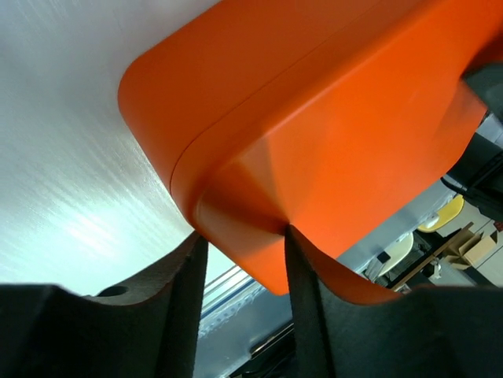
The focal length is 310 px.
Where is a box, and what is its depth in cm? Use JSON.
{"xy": [472, 246], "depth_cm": 242.9}
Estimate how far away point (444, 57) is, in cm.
11.8
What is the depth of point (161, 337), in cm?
6.8
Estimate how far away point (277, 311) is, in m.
0.581
